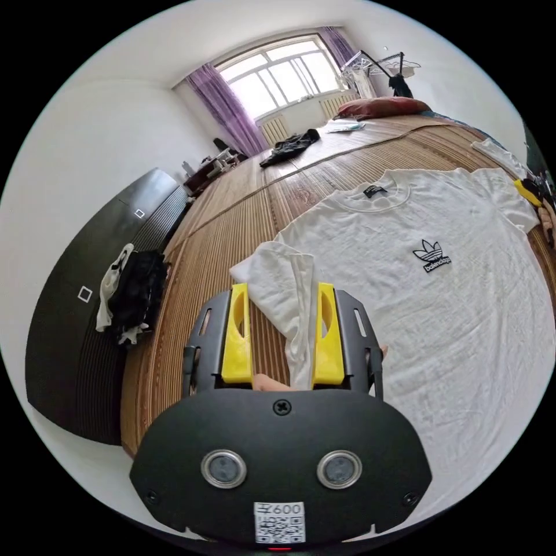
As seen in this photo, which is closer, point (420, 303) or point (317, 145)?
point (420, 303)

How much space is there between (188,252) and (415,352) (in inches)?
36.57

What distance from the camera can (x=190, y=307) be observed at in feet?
1.674

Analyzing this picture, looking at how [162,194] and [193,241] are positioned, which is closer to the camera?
[193,241]

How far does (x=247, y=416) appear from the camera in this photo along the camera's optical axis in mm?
44

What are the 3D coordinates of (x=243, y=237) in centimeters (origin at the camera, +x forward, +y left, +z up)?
(57.2, 13.4, 16.5)

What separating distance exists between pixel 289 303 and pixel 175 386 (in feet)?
1.377

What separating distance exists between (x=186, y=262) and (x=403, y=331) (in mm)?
842

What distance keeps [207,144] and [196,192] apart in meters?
2.379

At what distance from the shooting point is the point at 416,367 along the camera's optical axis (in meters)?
0.172

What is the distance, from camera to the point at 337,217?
0.417 meters

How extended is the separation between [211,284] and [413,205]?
652 mm

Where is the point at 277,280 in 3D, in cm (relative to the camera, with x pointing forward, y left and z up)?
(38.7, 0.8, 0.7)

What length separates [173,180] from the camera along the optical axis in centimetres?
161.9

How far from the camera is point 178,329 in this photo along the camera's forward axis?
484 mm

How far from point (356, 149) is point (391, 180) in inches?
15.36

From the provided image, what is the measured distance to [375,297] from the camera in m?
0.264

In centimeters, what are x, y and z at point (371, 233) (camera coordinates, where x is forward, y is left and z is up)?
(34.5, -21.5, 11.8)

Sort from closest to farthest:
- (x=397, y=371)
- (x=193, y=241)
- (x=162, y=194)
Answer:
(x=397, y=371) → (x=193, y=241) → (x=162, y=194)

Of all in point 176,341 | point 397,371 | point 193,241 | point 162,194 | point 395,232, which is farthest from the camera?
point 162,194

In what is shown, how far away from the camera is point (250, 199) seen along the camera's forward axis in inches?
29.16

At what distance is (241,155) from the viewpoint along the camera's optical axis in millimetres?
3375

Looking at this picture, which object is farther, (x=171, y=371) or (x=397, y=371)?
(x=171, y=371)
